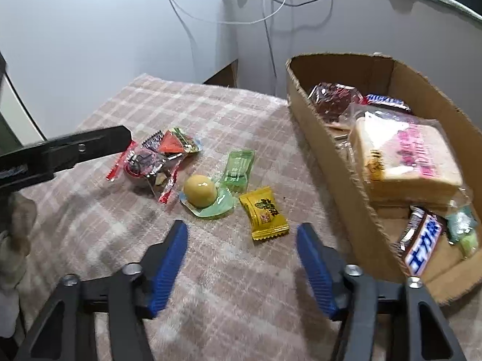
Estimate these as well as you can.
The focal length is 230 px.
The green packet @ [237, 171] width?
0.023 meters
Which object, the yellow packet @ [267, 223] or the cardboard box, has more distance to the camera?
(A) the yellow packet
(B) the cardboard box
A
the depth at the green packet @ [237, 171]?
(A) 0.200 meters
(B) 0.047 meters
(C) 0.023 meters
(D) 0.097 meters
A
